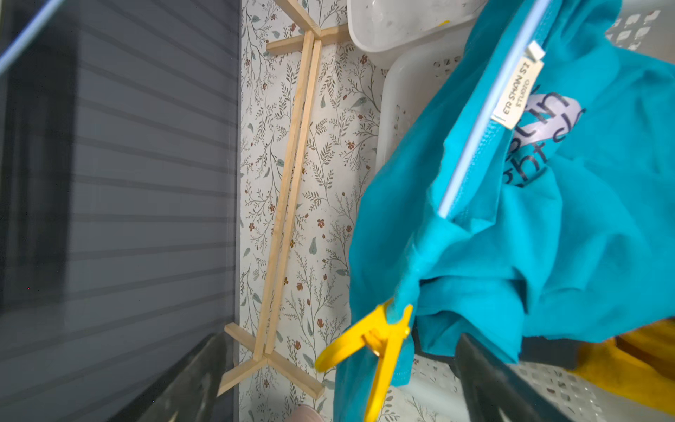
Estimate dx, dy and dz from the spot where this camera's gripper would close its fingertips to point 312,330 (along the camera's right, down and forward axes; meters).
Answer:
(-0.047, 0.158, 0.346)

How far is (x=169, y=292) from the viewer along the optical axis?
47.0cm

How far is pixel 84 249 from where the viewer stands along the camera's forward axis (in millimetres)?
370

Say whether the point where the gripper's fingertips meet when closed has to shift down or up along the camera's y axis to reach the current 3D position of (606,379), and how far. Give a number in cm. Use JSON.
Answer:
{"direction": "down", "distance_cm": 7.0}

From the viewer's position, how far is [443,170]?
109 mm

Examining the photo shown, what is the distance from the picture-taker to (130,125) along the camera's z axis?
1.389ft

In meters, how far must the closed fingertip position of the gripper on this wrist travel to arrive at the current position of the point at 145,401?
0.061

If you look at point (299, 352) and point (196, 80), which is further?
point (196, 80)

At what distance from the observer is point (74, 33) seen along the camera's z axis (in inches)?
14.48

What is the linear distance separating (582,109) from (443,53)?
5.63 inches

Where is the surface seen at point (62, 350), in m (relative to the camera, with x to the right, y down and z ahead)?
(-0.404, 0.192, 0.347)

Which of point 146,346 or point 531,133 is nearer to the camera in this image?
point 531,133

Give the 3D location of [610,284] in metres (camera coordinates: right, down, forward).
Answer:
(0.154, 0.039, 0.133)

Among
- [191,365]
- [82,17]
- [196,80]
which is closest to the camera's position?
[191,365]

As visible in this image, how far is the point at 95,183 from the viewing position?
1.253ft

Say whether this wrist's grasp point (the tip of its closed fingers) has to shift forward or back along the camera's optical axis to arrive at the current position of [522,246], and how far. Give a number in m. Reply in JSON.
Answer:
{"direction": "forward", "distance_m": 0.034}

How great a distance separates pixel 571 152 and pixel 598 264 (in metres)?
0.074

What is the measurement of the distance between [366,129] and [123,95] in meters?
0.430

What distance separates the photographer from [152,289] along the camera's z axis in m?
0.444

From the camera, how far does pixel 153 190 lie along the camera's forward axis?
452mm

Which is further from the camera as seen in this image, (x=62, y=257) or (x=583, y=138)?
(x=62, y=257)

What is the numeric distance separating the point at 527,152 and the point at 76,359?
609mm

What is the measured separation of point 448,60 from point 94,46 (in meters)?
0.543

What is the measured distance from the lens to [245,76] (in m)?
0.573

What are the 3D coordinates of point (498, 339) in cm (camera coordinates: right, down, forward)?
(8.6, 6.5, 12.7)

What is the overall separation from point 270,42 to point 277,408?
0.731 meters

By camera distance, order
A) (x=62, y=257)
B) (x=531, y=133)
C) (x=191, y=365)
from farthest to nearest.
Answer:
(x=62, y=257)
(x=531, y=133)
(x=191, y=365)
